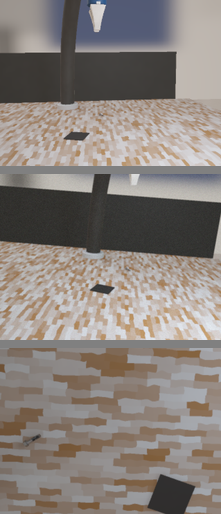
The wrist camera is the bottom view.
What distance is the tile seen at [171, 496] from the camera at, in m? Around 0.408 m.
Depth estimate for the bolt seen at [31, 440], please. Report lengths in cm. Around 41.3 cm.
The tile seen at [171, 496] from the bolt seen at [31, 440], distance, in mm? Around 212 mm.
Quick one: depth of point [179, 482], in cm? Around 40.4 cm.
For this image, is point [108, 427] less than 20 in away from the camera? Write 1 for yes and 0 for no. 1
